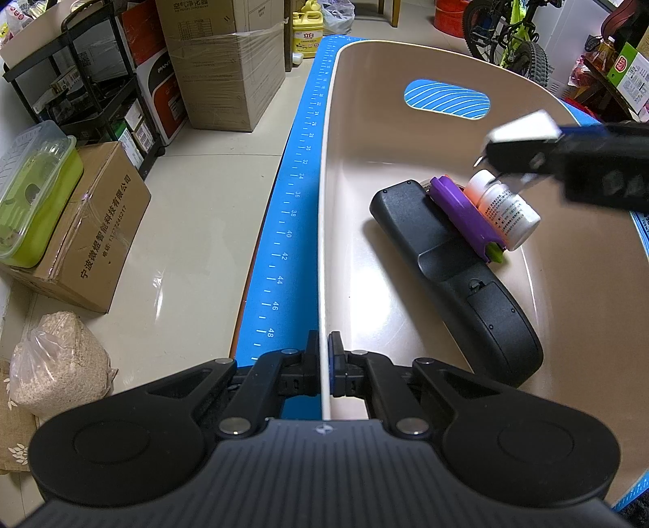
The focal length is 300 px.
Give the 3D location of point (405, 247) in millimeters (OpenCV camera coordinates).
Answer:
(54, -13, 200)

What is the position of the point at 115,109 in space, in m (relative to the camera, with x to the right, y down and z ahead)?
(-0.576, -0.430, 0.592)

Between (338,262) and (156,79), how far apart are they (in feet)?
3.053

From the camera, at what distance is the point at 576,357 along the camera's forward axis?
0.164m

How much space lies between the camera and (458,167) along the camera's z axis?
272 mm

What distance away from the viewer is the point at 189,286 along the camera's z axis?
2.273 ft

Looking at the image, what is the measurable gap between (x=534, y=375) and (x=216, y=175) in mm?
903

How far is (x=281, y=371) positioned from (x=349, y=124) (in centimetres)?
21.2

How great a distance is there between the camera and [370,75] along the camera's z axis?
0.661 ft

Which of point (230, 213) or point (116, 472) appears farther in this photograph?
point (230, 213)

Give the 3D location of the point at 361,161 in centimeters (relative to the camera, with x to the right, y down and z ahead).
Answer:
(3.2, -9.8, 26.8)

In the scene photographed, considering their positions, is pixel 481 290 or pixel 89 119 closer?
pixel 481 290

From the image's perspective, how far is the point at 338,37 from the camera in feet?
1.357

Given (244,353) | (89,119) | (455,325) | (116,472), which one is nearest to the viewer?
(116,472)

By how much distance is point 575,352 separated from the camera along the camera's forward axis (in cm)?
16.6

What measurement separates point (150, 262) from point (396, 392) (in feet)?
2.665

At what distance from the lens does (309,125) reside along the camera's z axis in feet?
0.953

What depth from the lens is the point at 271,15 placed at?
717mm

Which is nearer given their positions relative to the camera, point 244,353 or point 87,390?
point 244,353

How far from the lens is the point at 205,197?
81.0cm

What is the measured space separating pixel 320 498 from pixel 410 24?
91.64 inches

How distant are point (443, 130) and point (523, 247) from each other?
0.431ft

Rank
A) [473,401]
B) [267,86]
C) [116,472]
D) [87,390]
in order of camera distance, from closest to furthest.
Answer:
[116,472] < [473,401] < [87,390] < [267,86]
